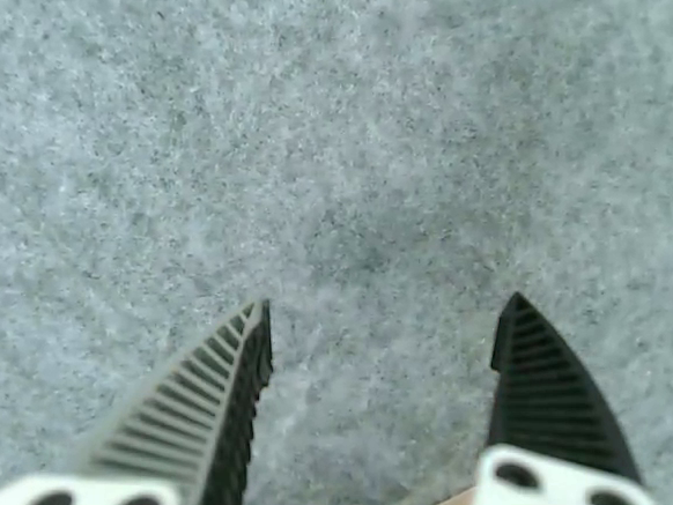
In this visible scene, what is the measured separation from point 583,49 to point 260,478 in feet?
0.64

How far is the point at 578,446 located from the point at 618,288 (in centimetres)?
15.2

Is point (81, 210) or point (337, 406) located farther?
point (337, 406)

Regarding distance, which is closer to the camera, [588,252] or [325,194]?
[325,194]

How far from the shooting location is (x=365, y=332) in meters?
0.19

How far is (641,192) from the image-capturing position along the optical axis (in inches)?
7.84

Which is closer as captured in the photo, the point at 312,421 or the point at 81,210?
the point at 81,210

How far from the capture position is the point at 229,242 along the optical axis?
6.78 inches

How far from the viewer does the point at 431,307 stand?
0.20m

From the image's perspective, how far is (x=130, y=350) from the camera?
0.18m

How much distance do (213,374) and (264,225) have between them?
8.2 centimetres

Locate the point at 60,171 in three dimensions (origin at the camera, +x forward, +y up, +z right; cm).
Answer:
(15.5, 2.4, -8.3)

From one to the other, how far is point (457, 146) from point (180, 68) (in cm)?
9.2

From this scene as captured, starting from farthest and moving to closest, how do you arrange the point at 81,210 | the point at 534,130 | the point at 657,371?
the point at 657,371, the point at 534,130, the point at 81,210

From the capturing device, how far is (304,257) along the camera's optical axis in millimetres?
179

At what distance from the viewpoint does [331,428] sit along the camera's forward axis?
0.20 metres

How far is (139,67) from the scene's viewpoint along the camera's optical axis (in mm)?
150

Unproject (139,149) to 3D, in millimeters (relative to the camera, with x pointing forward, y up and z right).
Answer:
(158, 31, -60)

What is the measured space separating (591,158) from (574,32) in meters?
0.04

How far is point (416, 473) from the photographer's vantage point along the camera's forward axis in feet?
0.71

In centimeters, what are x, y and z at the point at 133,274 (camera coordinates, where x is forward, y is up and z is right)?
(16.9, -0.7, -6.6)

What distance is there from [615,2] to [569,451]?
6.21 inches

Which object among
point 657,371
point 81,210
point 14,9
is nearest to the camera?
point 14,9
